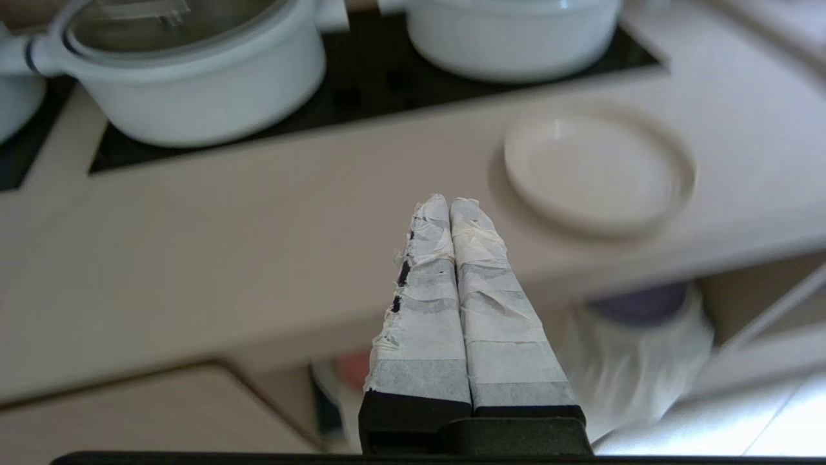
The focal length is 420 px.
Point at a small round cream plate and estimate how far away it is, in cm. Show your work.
Position in the image: (597, 163)
Opposite edges: (505, 146), (692, 190)
Size in the image = √((692 − 505)² + (190 − 146)²) = 192 px
Physical size ≈ 20.8 cm
Distance from the camera = focal length × physical size ÷ size in the image = 420 × 20.8 ÷ 192 = 45.5 cm
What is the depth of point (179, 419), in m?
0.470
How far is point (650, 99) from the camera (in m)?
0.559
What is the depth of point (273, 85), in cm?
51.5
